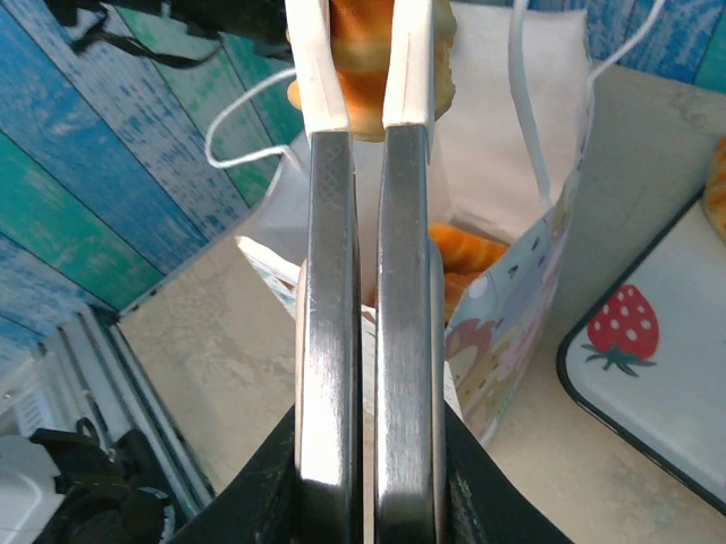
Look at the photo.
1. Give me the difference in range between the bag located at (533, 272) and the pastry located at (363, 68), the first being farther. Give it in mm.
From the camera, the bag located at (533, 272) is more distant than the pastry located at (363, 68) by 74 mm.
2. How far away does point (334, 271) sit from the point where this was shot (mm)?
The estimated depth of point (334, 271) from the camera is 76 mm.
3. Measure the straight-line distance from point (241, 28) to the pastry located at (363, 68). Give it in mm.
The vector from point (241, 28) to the pastry located at (363, 68) has a length of 154 mm.
